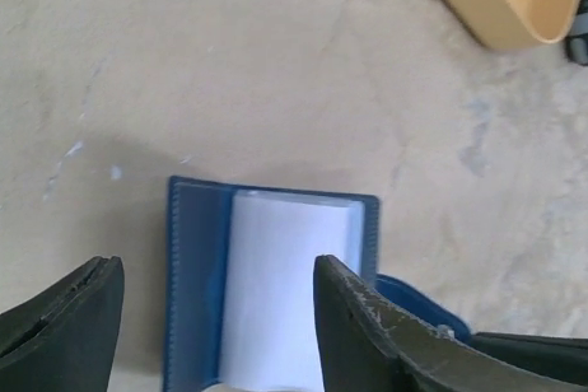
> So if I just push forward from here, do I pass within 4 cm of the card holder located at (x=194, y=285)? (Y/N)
N
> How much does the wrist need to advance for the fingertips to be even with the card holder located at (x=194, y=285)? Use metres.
0.049 m
